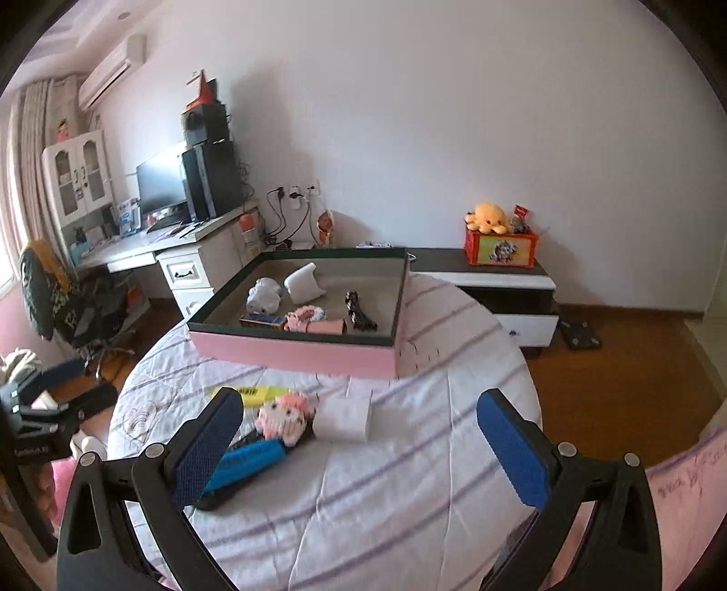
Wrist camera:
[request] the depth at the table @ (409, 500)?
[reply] That's 179 millimetres.
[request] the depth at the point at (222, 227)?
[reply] That's 1141 millimetres.
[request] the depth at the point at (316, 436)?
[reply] That's 241 millimetres.
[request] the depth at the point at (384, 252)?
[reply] That's 457 millimetres.
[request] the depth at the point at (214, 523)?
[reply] That's 162 millimetres.
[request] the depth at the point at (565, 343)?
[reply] That's 1207 millimetres.
